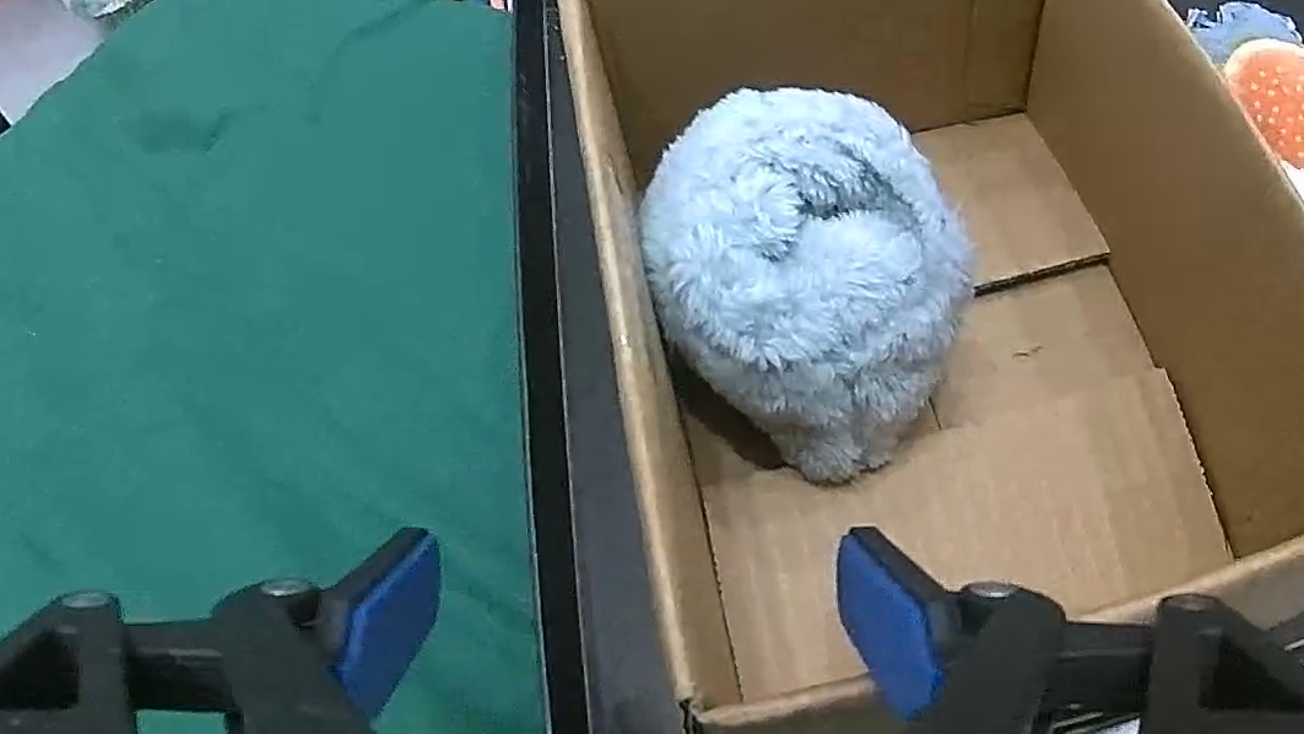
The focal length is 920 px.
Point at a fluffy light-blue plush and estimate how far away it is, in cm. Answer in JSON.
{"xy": [807, 252], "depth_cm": 20.9}
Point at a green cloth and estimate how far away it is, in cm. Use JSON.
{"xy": [200, 334], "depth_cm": 33.4}
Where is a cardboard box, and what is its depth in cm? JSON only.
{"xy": [1168, 400], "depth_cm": 22.9}
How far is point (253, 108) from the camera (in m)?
0.40
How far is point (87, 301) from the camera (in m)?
0.36
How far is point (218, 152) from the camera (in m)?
0.39
